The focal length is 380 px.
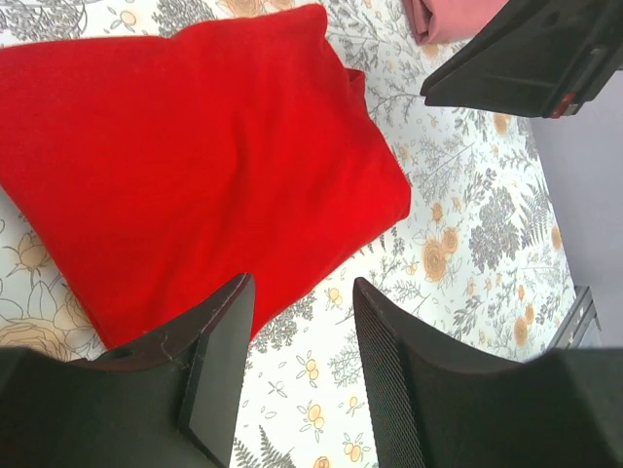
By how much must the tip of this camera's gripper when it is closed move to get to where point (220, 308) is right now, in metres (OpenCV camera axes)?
(-0.021, 0.001, -0.045)

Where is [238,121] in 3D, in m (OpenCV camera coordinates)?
(-0.044, -0.078, 0.256)

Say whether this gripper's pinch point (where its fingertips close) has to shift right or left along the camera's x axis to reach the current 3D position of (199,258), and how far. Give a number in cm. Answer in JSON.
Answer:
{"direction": "left", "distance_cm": 6.1}

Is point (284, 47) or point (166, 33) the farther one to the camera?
point (284, 47)

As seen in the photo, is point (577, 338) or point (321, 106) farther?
point (577, 338)

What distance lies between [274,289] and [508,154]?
0.48 m

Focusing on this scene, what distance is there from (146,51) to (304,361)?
0.779 ft

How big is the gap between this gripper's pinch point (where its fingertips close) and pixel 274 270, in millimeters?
108

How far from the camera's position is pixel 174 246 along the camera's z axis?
0.22 m

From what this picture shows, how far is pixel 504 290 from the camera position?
1.680ft

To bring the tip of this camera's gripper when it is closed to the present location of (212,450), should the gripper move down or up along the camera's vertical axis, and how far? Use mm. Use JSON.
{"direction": "down", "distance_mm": 31}

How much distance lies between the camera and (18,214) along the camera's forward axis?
7.73 inches

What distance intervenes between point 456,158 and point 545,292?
29.3cm

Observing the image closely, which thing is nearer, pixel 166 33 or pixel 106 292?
pixel 106 292

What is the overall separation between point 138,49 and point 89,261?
0.12 m

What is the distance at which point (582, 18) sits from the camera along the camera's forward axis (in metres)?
0.21

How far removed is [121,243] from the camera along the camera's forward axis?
0.663ft

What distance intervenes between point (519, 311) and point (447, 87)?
401 mm

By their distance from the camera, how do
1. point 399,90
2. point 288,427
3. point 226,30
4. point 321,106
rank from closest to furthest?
1. point 226,30
2. point 288,427
3. point 321,106
4. point 399,90

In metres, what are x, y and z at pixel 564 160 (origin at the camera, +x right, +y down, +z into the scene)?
(0.442, -0.131, 0.640)

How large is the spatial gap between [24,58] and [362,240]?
0.800 feet

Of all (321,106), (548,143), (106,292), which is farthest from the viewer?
(548,143)

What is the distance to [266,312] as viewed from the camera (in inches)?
9.89

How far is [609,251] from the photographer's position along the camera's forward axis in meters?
0.65

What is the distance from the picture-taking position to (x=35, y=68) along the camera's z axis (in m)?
0.19

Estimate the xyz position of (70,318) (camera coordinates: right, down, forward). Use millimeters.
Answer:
(-127, 44, 205)

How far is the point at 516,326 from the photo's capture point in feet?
1.72
